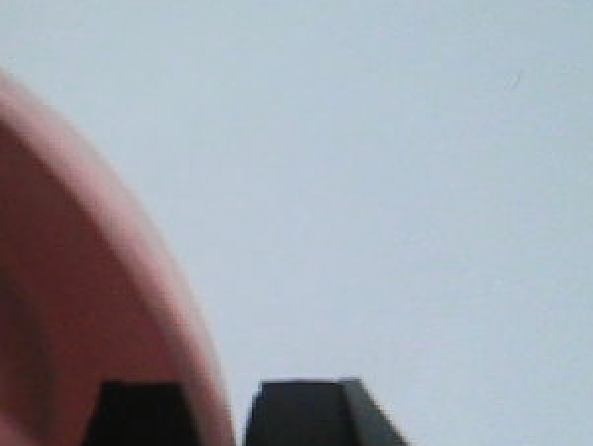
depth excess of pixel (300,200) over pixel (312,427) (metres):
0.304
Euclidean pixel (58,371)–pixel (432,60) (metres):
0.316
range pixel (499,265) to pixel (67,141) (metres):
0.214
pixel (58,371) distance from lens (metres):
0.159
